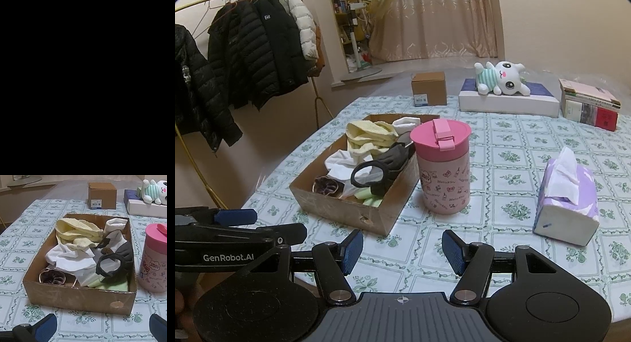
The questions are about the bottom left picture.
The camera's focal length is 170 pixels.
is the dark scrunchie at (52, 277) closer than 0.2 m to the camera No.
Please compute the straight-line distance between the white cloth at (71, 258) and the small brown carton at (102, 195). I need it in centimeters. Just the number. 46.6
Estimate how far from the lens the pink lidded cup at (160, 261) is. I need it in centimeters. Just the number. 31.7
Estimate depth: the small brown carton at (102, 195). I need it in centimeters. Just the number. 74.8
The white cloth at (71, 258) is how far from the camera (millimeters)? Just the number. 405
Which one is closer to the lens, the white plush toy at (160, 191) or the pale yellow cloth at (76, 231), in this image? pale yellow cloth
